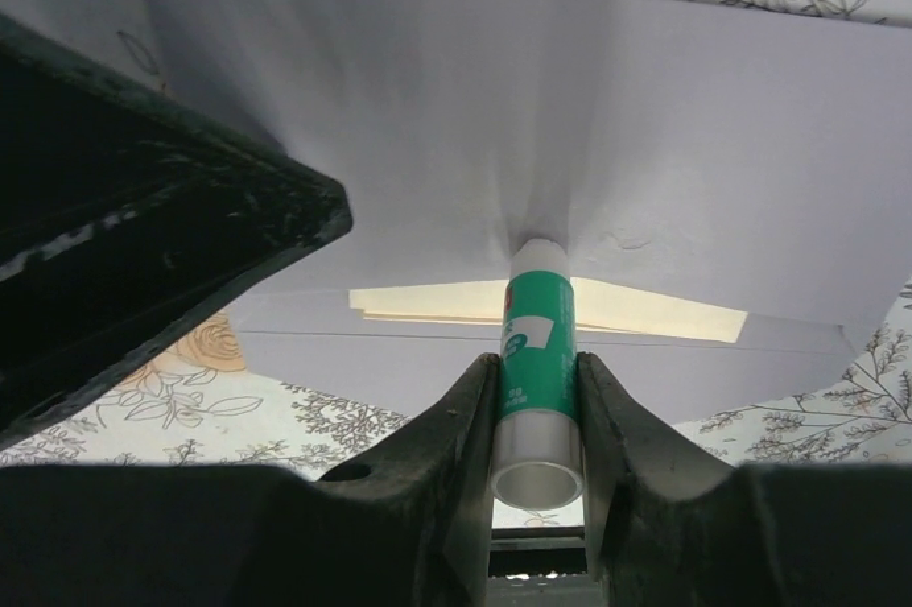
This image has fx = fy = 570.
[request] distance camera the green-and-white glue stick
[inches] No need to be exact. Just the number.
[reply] 4
